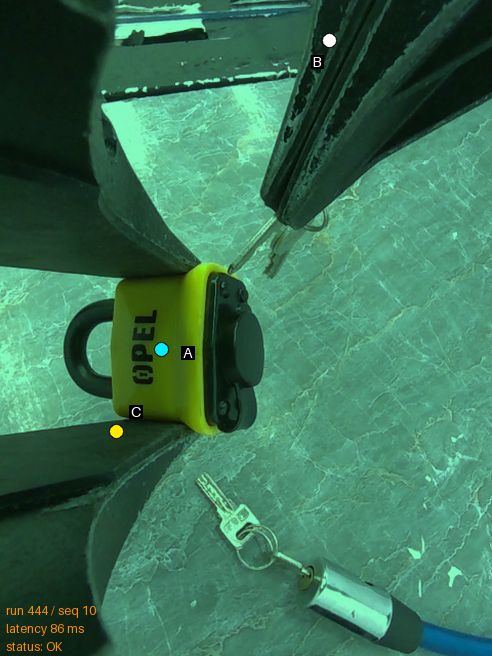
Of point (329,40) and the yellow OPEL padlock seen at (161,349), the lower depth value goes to point (329,40).
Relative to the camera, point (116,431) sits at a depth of 4.5 inches.
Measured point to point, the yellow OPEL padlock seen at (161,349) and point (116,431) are 1.0 inches apart.
